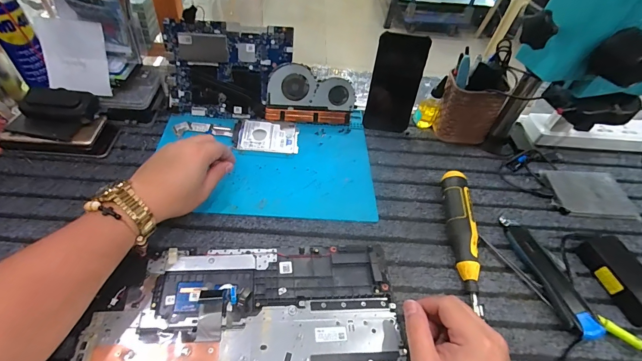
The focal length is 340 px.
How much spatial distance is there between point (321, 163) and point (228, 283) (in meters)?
0.243

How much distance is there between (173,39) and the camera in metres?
0.538

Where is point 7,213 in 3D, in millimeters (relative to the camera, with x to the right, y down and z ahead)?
(-430, 46, 435)

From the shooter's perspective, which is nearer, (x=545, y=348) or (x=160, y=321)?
(x=160, y=321)

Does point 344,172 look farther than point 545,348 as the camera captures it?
Yes

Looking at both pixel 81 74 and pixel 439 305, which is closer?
pixel 439 305

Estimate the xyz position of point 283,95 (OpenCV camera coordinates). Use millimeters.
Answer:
(-67, -148, 588)

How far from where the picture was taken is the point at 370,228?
0.492 m

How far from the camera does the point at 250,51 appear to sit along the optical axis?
554mm

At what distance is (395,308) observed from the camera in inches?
16.32

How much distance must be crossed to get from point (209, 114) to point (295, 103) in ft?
0.514

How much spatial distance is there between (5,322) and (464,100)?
0.628 meters

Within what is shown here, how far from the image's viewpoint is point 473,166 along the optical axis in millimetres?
597

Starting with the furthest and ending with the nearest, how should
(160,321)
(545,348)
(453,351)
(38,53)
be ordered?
(38,53) → (545,348) → (160,321) → (453,351)

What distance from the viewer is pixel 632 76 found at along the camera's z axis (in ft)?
1.237

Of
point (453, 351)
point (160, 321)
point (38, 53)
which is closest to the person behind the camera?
point (453, 351)

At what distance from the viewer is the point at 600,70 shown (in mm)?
389

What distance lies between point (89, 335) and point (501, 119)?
0.679 m

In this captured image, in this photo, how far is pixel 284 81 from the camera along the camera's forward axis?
1.891 feet

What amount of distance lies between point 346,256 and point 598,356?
11.81 inches

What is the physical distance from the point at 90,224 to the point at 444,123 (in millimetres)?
554

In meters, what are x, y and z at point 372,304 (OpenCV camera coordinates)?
(0.060, 0.147, 0.414)

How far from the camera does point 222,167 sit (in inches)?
17.95
